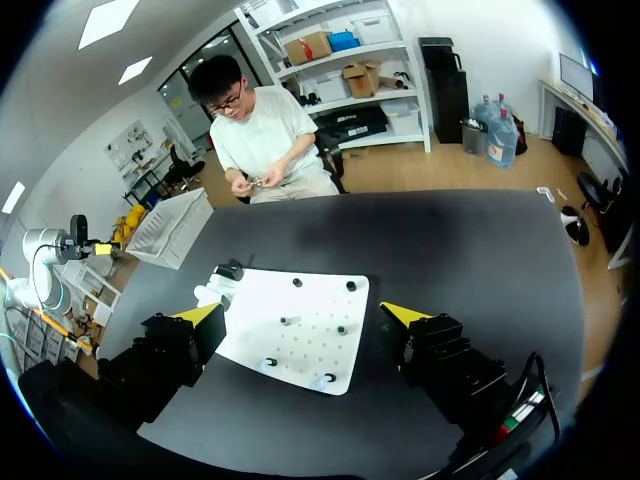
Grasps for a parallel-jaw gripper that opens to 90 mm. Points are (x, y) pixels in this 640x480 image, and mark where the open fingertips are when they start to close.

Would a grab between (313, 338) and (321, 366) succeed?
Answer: No

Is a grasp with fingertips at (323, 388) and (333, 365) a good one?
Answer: Yes

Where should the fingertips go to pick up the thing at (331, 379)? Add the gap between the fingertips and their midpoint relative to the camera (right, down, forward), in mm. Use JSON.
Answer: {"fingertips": [[329, 359], [333, 395]], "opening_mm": 47, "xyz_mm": [26, 166, 202]}

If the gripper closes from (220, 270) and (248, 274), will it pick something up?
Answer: Yes

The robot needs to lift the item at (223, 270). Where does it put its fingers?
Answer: [[227, 285], [237, 264]]

